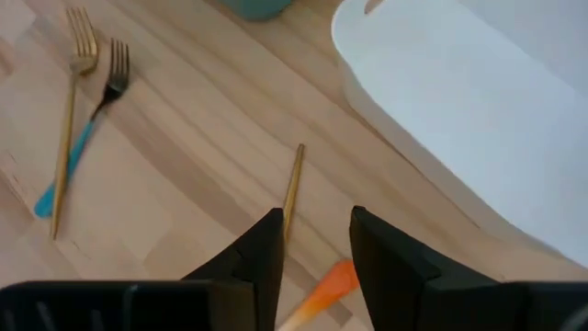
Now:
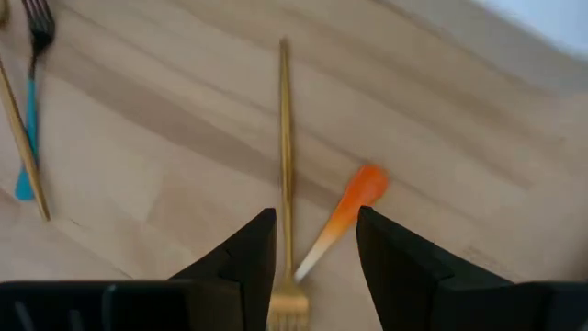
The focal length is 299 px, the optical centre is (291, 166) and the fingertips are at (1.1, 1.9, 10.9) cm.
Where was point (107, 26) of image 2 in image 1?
[168, 97]
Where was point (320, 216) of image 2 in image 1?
[297, 295]
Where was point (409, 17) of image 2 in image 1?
[399, 153]
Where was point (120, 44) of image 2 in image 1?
[174, 113]
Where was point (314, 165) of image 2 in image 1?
[302, 249]
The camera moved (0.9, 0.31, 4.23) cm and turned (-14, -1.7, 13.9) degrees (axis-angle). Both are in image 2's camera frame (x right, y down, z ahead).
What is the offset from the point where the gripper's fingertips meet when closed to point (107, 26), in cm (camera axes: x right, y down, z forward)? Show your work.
Same point in image 1: (168, 97)
Lens distortion: small
Without the rotation = (168, 97) rotated by (14, 1.7, -13.9) degrees = (146, 50)
Parallax in x = 146 - 107 = 39 px
Pixels from centre = 146 - 291 = -145 px
Depth = (focal length * move right - pixels from centre * move ahead) / parallax = (299 * 0.9 - (-145) * 4.23) / 39 = (269.1 - (-613.35)) / 39 = 882.45 / 39 = 22.6 cm
Right of the camera ≈ -14.2 cm
Down from the camera ≈ -10.7 cm
From the fingertips = (right, down, depth) - fingertips = (-14.2, -10.7, 22.6) - (1.1, 1.9, 10.9) = (-15.3, -12.6, 11.7) cm
Would closing now pinch that exact spot? no
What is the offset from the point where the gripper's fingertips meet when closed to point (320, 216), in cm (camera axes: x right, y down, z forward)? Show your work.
Same point in image 1: (297, 295)
Lens distortion: small
Without the rotation = (297, 295) rotated by (14, 1.7, -13.9) degrees = (325, 210)
Parallax in y = 210 - 216 = -6 px, too small to triangulate
Depth by eye ≈ 20.0 cm
Right of the camera = (x - centre x) * depth / focal length = (320 - 291) * 20.0 / 299 = 1.9 cm
Down from the camera = (y - centre y) * depth / focal length = (216 - 166) * 20.0 / 299 = 3.3 cm
From the fingertips = (right, down, depth) - fingertips = (1.9, 3.3, 20.0) - (1.1, 1.9, 10.9) = (0.8, 1.4, 9.1) cm
Would closing now pinch that exact spot? no
